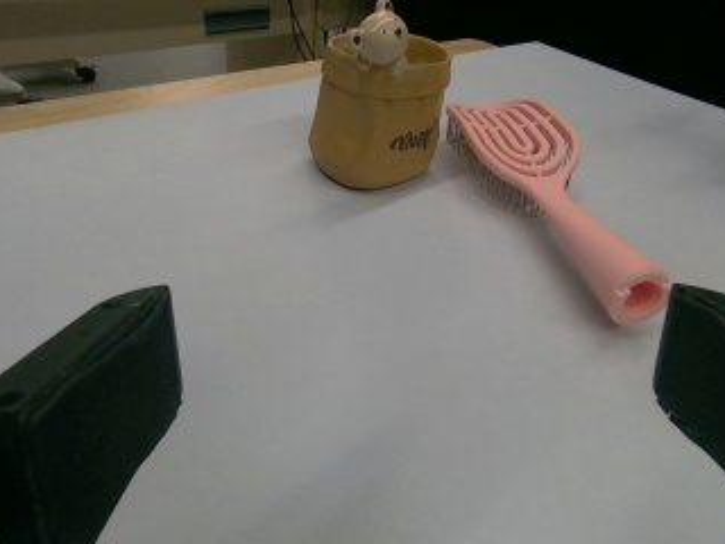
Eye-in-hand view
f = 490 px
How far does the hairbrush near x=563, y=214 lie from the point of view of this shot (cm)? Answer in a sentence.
That's 26.9 centimetres.
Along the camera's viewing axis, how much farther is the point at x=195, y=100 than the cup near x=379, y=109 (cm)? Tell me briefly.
Estimated 11.5 centimetres.
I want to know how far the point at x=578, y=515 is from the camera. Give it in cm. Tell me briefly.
16.4 centimetres or so.
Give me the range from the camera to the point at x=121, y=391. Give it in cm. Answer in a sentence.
The depth is 7.0 centimetres.
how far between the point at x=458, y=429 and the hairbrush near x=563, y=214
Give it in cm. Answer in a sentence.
That's roughly 14.5 centimetres.
